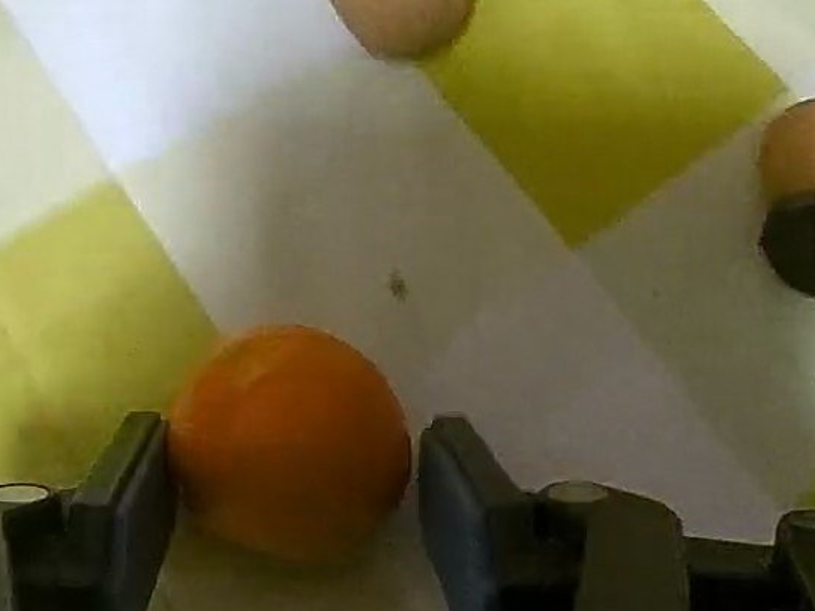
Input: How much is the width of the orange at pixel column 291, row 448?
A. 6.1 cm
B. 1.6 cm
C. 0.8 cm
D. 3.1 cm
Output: D. 3.1 cm
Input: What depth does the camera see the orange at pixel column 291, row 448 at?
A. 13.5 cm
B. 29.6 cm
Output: A. 13.5 cm
